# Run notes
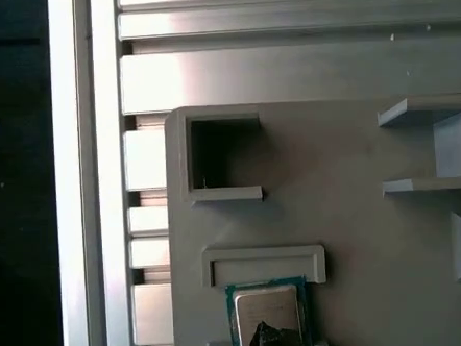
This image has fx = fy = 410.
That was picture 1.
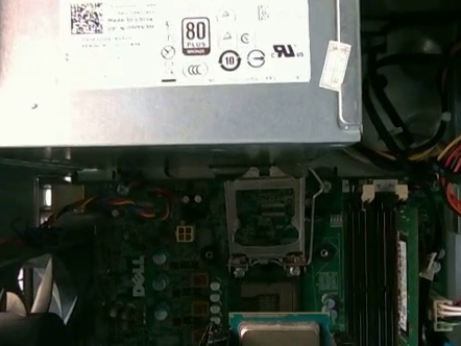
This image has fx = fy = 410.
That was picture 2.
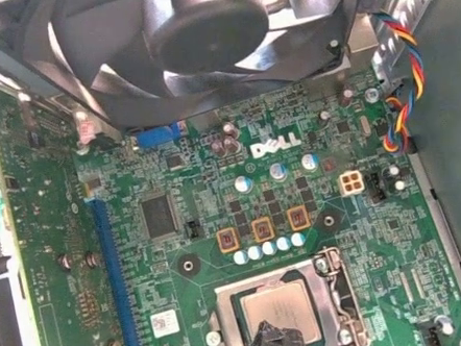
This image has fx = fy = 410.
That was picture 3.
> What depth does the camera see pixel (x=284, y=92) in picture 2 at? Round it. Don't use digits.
thirteen centimetres
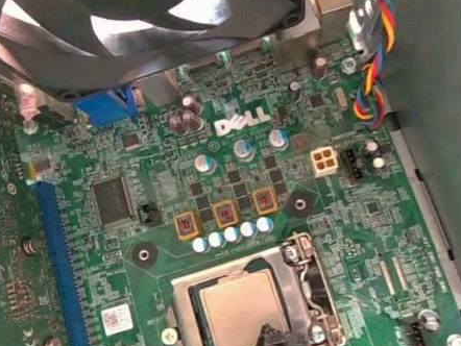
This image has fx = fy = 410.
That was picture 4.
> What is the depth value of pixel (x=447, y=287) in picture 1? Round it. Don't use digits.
twenty centimetres
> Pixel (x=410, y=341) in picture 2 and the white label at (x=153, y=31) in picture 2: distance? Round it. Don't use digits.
twenty-two centimetres
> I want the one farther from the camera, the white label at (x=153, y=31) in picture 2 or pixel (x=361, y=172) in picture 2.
pixel (x=361, y=172) in picture 2
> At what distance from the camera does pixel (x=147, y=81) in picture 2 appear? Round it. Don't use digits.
thirteen centimetres
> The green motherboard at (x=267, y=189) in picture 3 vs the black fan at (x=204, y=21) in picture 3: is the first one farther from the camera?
yes
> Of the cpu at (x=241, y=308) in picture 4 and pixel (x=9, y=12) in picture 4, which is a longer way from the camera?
the cpu at (x=241, y=308) in picture 4
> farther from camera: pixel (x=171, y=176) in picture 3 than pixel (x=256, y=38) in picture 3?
yes
